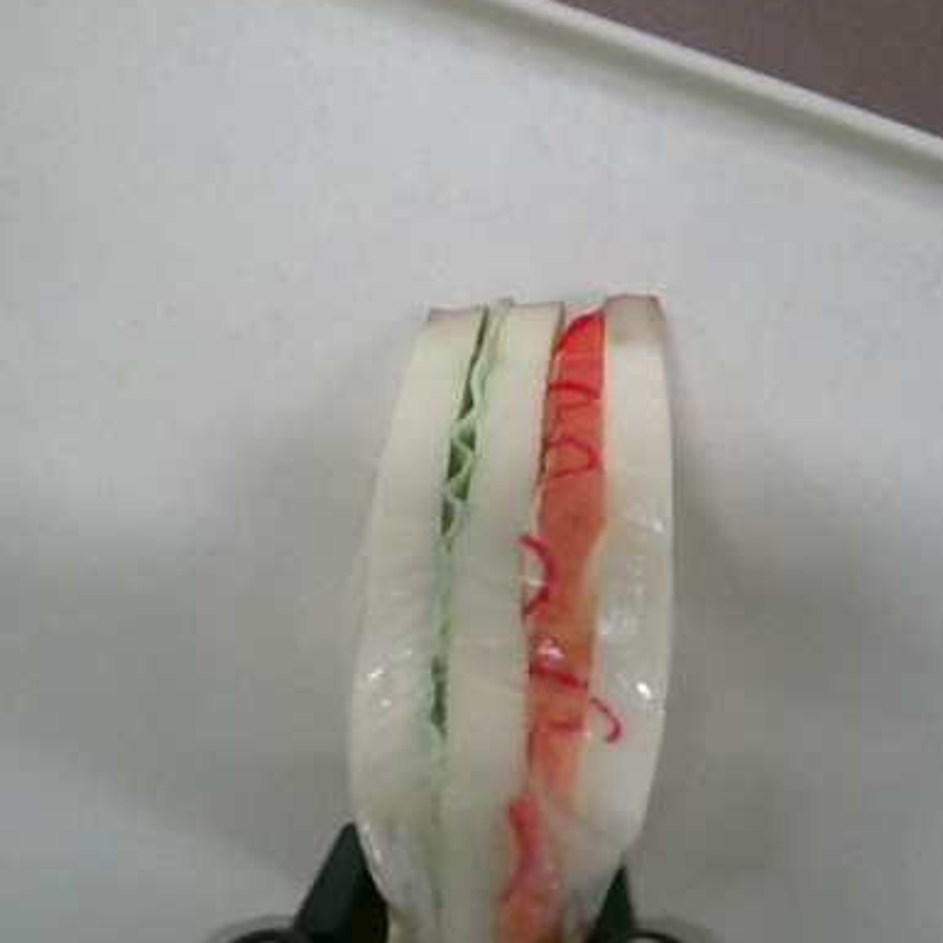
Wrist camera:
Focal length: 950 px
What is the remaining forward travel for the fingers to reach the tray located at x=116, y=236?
Roughly 1.9 in
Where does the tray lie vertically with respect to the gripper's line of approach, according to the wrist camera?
4.5 in up
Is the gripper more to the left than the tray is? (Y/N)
N
